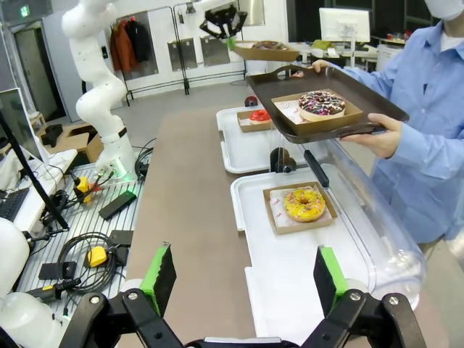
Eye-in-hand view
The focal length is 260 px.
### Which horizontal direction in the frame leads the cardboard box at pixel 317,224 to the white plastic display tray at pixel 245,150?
Left

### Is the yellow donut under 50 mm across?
No

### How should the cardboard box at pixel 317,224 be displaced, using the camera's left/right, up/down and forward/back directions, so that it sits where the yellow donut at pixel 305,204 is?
Left 21 mm, up 41 mm and forward 30 mm

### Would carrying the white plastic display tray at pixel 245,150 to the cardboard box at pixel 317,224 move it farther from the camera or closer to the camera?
Closer

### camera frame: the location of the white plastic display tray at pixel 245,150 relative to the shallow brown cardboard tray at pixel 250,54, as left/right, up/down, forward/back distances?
Left 1 mm, down 198 mm and forward 275 mm

